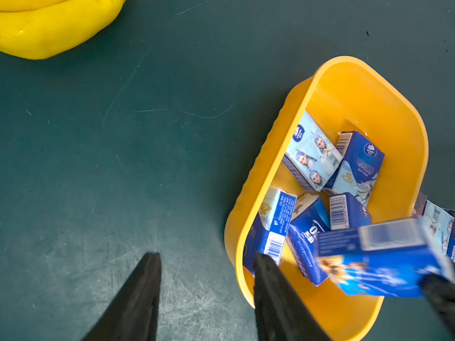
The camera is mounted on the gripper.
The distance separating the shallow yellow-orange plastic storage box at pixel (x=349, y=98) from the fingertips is 0.272 m.
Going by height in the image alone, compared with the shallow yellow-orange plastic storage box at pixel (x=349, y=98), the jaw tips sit lower.
